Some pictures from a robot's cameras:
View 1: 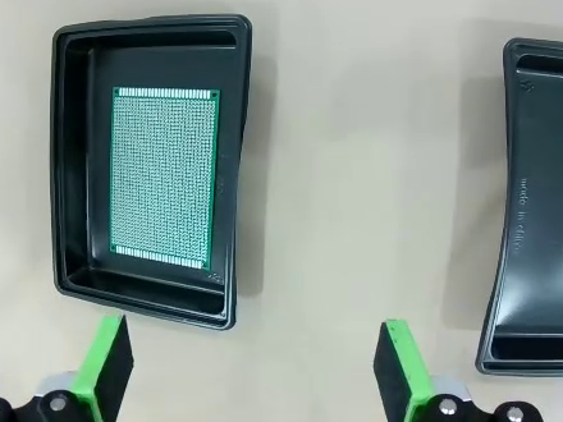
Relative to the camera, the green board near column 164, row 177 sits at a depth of 29.9 cm.
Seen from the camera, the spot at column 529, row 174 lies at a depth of 24.8 cm.
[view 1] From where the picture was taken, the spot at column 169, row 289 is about 30.5 cm away.
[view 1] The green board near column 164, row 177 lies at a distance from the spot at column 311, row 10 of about 14.4 cm.
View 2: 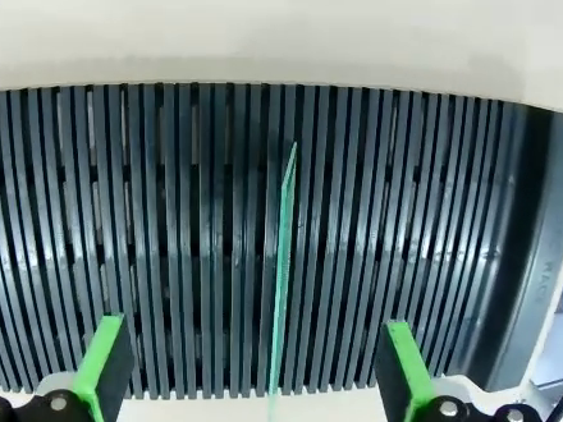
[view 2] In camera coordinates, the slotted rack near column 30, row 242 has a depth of 20.4 cm.
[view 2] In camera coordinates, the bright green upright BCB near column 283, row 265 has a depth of 22.7 cm.
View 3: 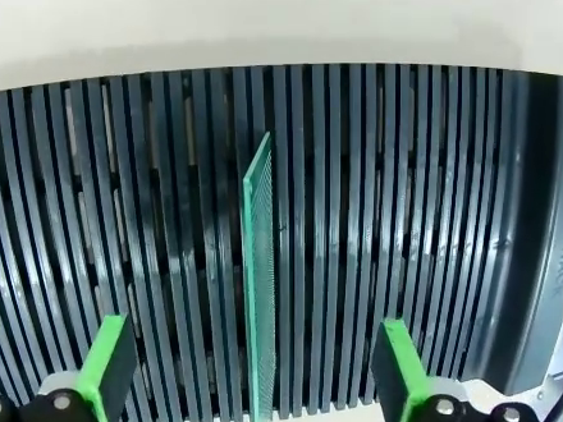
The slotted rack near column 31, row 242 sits 17.4 cm from the camera.
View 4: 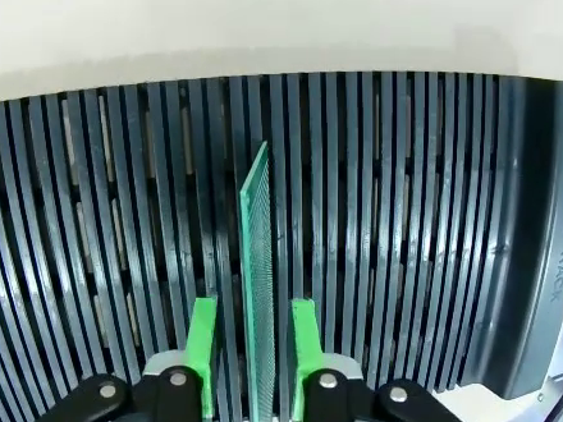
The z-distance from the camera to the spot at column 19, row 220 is 16.9 cm.
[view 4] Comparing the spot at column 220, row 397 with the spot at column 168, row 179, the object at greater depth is the spot at column 220, row 397.
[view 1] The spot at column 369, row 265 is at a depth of 28.1 cm.
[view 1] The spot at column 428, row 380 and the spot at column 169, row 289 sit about 23.0 cm from each other.
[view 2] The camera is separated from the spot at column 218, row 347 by 24.3 cm.
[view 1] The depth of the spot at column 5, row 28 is 30.9 cm.
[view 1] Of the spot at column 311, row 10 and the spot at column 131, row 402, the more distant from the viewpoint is the spot at column 131, row 402.
